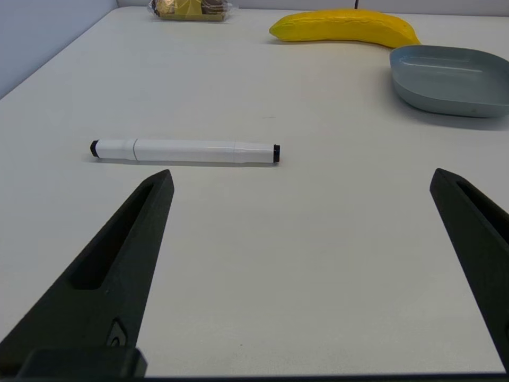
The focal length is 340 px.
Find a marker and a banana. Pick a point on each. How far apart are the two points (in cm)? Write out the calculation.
Marker: pixel (215, 152), depth ≈ 27.9 cm
Banana: pixel (366, 25), depth ≈ 45.5 cm
Offset in the image plane ≈ 25.5 cm
Depth offset = 45.5 - 27.9 = 17.6 cm
Straight-line distance = sqrt(offset in the image plane^2 + depth offset^2) = sqrt(25.5^2 + 17.6^2) = 31.0 cm
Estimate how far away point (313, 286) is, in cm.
20.0
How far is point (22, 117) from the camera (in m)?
0.332
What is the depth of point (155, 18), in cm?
54.7
